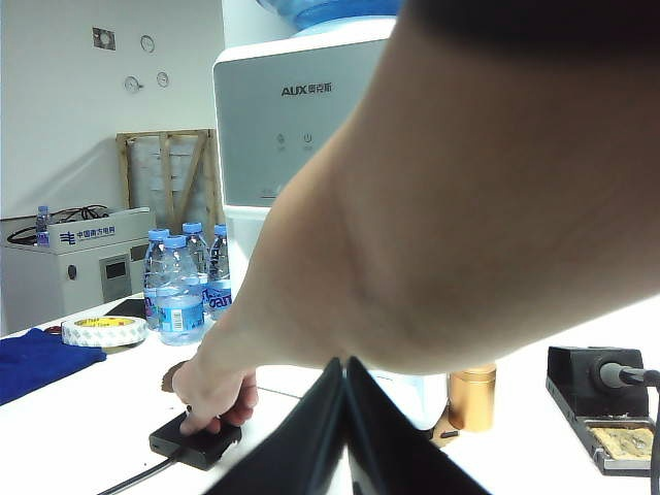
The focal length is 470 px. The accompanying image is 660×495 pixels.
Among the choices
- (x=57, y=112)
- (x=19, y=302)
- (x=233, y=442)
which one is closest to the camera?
(x=233, y=442)

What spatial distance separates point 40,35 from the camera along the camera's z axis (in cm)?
201.5

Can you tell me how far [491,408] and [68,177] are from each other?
2179 millimetres

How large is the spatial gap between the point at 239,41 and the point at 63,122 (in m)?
1.714

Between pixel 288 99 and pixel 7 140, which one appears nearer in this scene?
pixel 288 99

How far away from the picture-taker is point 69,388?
1.885ft

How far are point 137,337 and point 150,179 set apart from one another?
67.63 inches

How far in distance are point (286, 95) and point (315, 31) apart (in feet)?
0.341

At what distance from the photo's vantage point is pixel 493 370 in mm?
459

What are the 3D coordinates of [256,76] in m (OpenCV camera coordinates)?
(-0.079, -0.168, 0.466)

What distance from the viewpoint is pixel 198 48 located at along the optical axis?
2.698 m

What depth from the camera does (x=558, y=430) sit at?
1.542 feet

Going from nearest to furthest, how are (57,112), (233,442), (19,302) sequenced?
(233,442)
(19,302)
(57,112)

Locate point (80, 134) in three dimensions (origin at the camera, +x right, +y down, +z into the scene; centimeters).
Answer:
(-116.6, -51.1, 215.7)

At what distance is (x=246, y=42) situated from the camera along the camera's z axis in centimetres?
75.7

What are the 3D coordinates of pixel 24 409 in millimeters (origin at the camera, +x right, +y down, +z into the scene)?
(-351, 184, 528)

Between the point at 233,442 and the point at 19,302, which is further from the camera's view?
the point at 19,302

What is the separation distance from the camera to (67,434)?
18.78 inches

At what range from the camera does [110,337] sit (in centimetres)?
65.9

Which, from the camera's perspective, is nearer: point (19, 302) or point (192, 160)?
point (19, 302)

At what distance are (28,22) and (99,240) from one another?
1019 millimetres

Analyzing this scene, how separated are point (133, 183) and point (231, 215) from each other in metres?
1.995

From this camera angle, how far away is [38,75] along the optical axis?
2.010m
